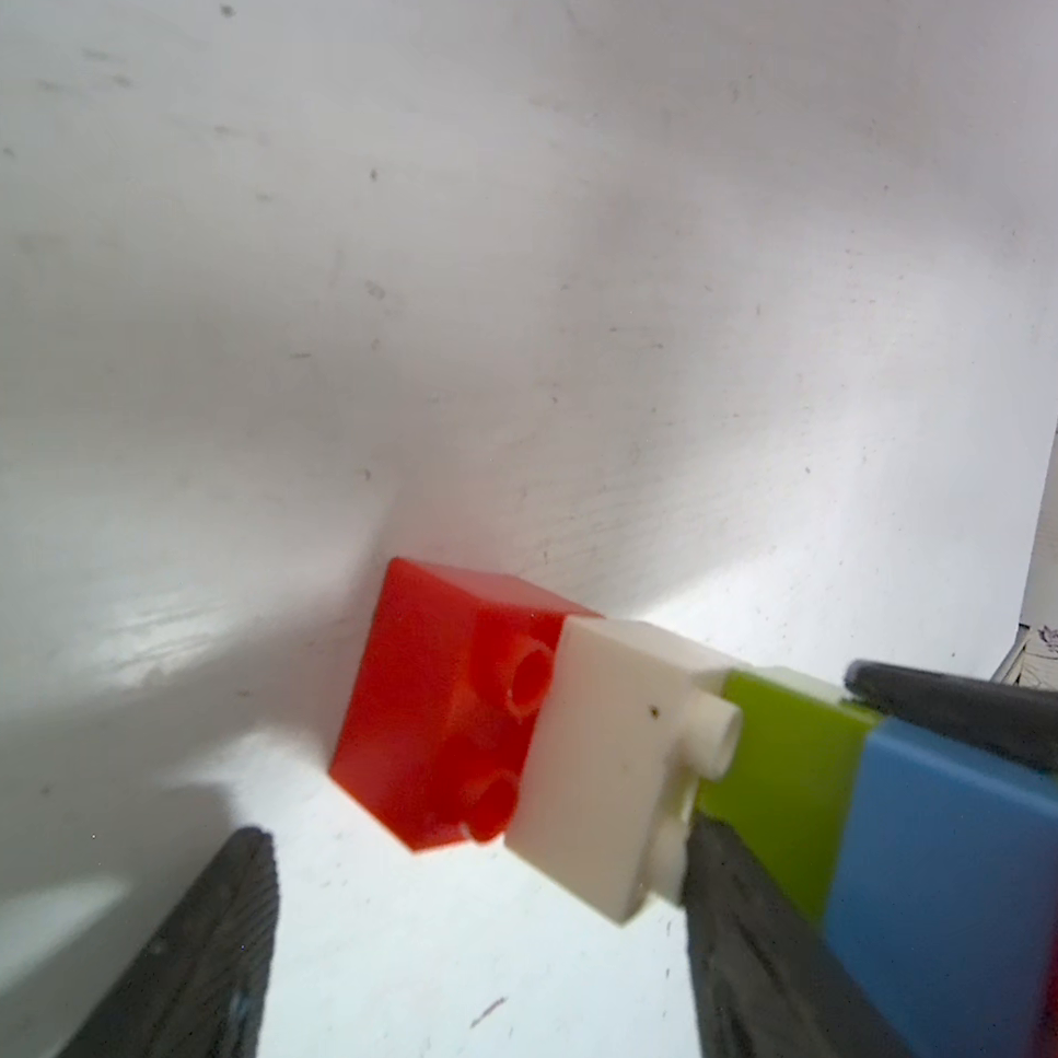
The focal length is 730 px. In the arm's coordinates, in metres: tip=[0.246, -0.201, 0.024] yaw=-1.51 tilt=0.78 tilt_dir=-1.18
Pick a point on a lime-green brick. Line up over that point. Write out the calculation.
Lime-green brick: pixel (781, 798)
Where the gripper would land: (456, 836)
Offset right in the picture ≈ 0.030 m
Offset up in the picture ≈ 0.007 m
Picture right, in the arm's axes = (cos(yaw), sin(yaw)) = (cos(-1.51), sin(-1.51)) = (0.061, -0.998)
Picture up, in the arm's axes = (-sin(yaw), cos(yaw)) = (0.998, 0.061)
Move = offset right · picture right + offset up · picture up = 0.030 · (0.061, -0.998) + 0.007 · (0.998, 0.061) = (0.009, -0.030) m
Goal = tip + move = (0.246, -0.201) + (0.009, -0.030) = (0.255, -0.231) m
Length of the move = √(0.009² + (-0.030)²) = 0.031 m
Lined up before moving (within 0.02 m)? 0.031 ≥ 0.02, so no
